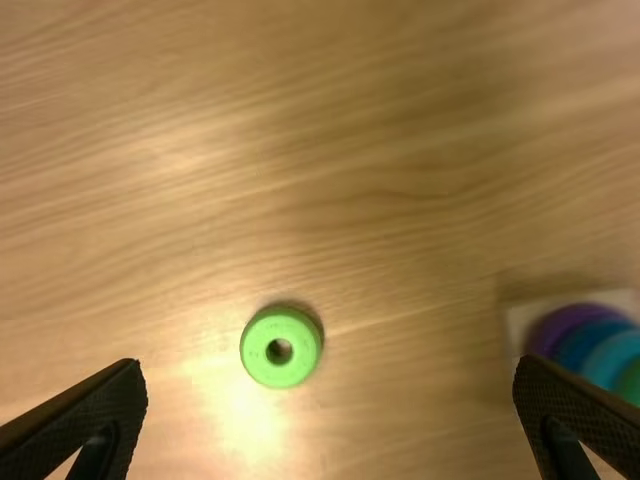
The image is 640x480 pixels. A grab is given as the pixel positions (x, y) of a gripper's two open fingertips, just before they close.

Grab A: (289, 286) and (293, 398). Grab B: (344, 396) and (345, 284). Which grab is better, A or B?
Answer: A

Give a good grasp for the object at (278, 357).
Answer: [[229, 328], [334, 358]]

